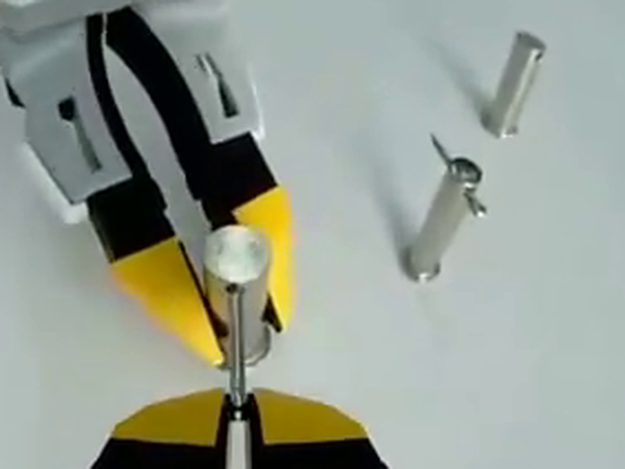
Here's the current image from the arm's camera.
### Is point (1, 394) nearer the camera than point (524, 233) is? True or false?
True.

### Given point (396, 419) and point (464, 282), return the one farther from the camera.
point (464, 282)

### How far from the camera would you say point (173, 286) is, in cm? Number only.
13.9

